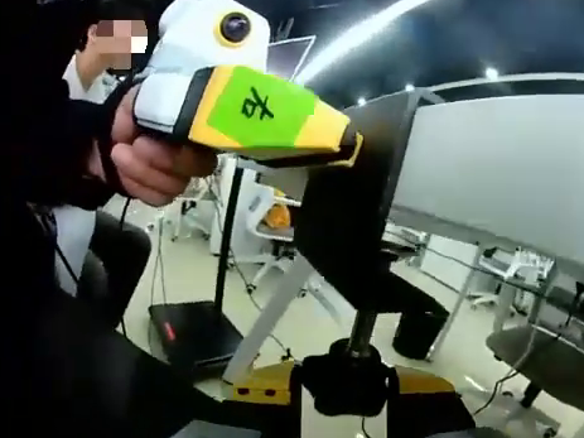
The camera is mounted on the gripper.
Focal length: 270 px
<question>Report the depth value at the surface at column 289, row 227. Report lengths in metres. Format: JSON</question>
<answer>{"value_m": 1.63}</answer>
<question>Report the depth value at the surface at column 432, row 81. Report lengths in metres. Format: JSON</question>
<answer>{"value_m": 3.30}</answer>
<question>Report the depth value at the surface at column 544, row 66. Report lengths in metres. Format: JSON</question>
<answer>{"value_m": 1.60}</answer>
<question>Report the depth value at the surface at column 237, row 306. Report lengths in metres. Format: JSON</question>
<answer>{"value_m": 1.38}</answer>
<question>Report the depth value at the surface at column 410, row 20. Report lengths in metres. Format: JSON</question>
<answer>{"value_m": 2.29}</answer>
